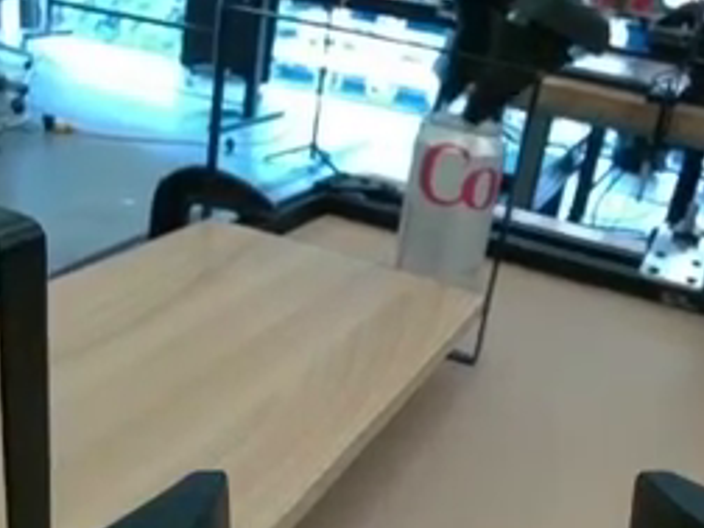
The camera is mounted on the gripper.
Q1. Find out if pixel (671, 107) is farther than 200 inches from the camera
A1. nope

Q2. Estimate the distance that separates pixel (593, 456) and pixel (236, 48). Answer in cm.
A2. Roughly 360.4 centimeters in a straight line.

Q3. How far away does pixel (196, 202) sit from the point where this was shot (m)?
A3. 0.714 meters.

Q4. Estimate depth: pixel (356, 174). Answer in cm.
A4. Approximately 86.0 centimeters.

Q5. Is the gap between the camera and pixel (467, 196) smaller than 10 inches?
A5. nope

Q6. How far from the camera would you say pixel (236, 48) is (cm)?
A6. Looks like 388.9 centimeters.

